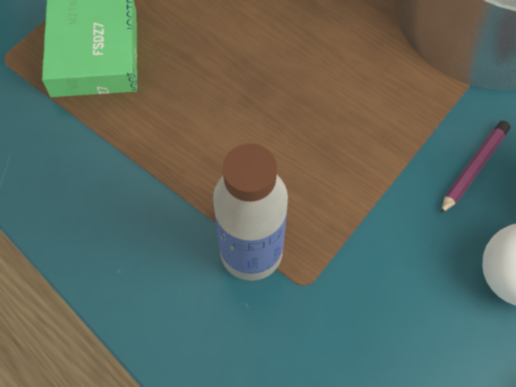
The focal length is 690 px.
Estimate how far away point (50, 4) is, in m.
0.564
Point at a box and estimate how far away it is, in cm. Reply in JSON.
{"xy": [89, 47], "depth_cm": 54.6}
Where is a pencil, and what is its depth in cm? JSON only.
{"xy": [476, 164], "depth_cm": 52.3}
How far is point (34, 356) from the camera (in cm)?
137.8
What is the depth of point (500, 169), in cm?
53.1
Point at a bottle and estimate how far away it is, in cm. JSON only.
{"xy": [251, 212], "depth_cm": 39.7}
